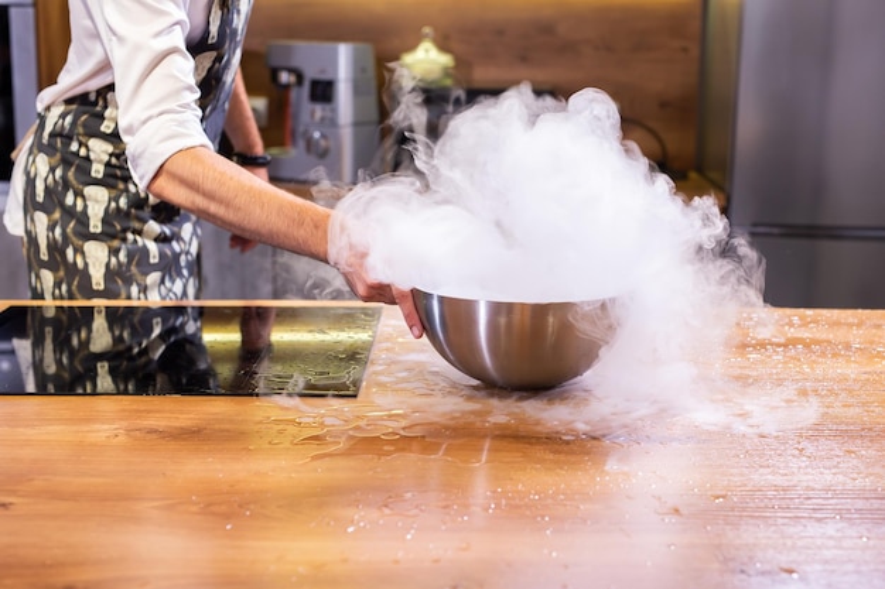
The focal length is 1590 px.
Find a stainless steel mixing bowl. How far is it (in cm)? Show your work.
Pixel: (515, 338)
Edge pixels: (424, 328), (601, 346)
Apparent span = √((601 − 424)² + (346 − 328)²) = 178 px
True span ≈ 20.6 cm
Distance = focal length × true span / apparent span = 1590 × 20.6 / 178 = 184.0 cm
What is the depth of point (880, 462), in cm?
168.2
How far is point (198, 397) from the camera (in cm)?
187.5
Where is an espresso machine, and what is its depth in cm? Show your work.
Pixel: (325, 110)
Edge pixels: (324, 43), (325, 178)
Apparent span = √((325 − 324)² + (178 − 43)²) = 135 px
True span ≈ 33.4 cm
Distance = focal length × true span / apparent span = 1590 × 33.4 / 135 = 393.4 cm
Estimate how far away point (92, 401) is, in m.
1.854
